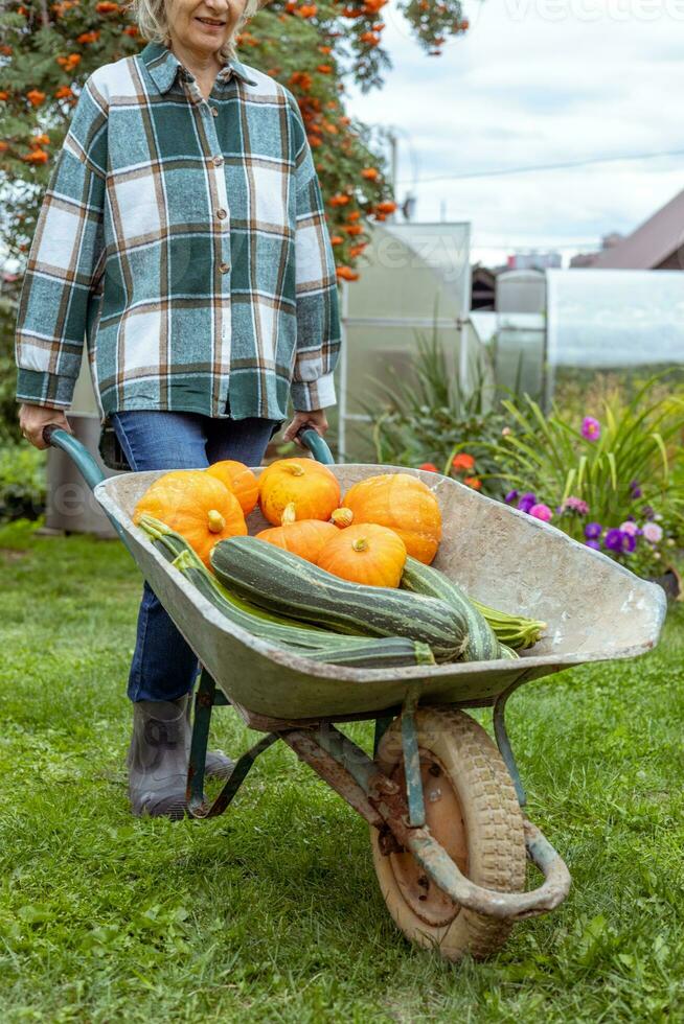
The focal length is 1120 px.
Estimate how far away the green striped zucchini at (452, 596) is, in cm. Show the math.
Opposite edges: (408, 557), (491, 660)
Actual size ~ 21.8 cm
Size in pixels = sqrt((491 - 408)**2 + (660 - 557)**2) = 132 px
Distance = focal length * actual size / size in pixels = 1120 * 21.8 / 132 = 185.0 cm
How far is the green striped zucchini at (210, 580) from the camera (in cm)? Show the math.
Opposite edges: (142, 515), (317, 632)
Actual size ~ 35.5 cm
Size in pixels = sqrt((317 - 142)**2 + (632 - 515)**2) = 211 px
Distance = focal length * actual size / size in pixels = 1120 * 35.5 / 211 = 188.4 cm
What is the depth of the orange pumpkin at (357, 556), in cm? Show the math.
Opposite edges: (318, 557), (407, 557)
Actual size ~ 15.1 cm
Size in pixels = 407 - 318 = 89 px
Distance = focal length * actual size / size in pixels = 1120 * 15.1 / 89 = 190.0 cm
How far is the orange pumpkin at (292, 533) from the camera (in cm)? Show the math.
Opposite edges: (257, 534), (317, 561)
Actual size ~ 11.6 cm
Size in pixels = sqrt((317 - 257)**2 + (561 - 534)**2) = 66 px
Distance = focal length * actual size / size in pixels = 1120 * 11.6 / 66 = 196.8 cm
